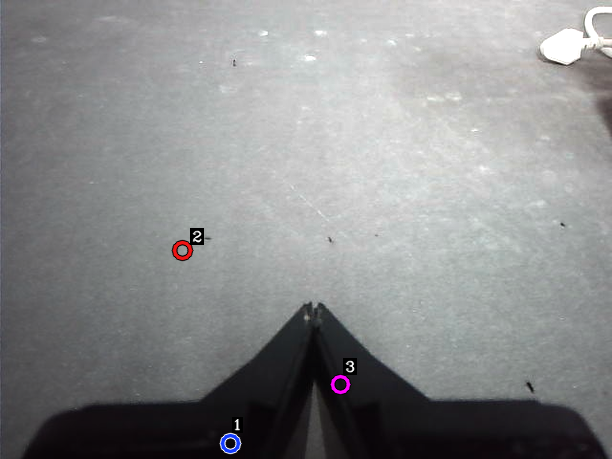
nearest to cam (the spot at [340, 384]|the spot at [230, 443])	The spot at [230, 443].
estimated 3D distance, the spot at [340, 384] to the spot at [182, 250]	7.2 inches.
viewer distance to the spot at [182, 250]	9.8 inches.
